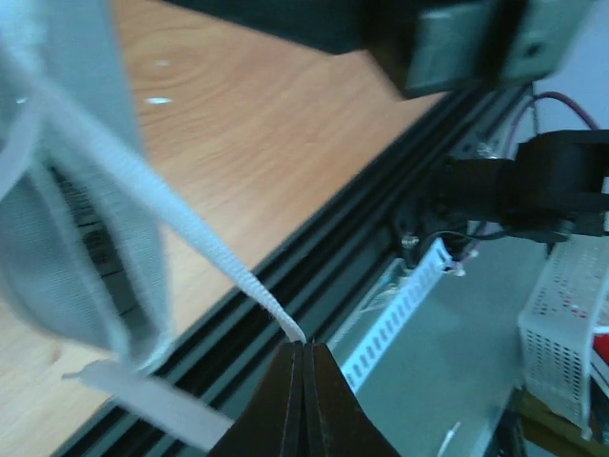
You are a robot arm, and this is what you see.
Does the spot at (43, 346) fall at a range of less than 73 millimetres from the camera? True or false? False.
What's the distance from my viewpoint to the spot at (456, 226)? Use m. 0.397 metres.
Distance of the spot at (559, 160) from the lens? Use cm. 28.9 centimetres.
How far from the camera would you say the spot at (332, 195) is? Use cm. 29.2 centimetres.
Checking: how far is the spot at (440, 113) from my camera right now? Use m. 0.389 metres.
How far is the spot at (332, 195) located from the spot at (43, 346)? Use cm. 20.5 centimetres.
